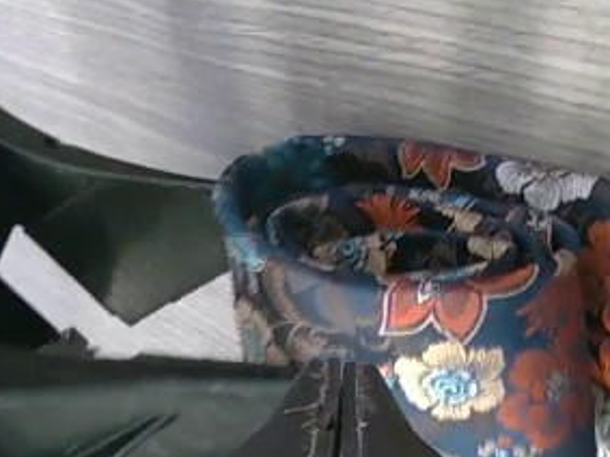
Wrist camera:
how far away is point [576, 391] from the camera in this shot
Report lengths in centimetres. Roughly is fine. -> 19 centimetres
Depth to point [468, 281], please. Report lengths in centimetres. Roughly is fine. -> 18 centimetres
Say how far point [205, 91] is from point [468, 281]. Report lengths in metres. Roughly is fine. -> 0.14 metres
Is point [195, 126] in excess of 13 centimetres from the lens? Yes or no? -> yes
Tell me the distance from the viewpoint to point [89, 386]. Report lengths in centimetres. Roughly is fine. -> 19 centimetres
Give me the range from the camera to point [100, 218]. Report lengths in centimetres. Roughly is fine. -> 27 centimetres
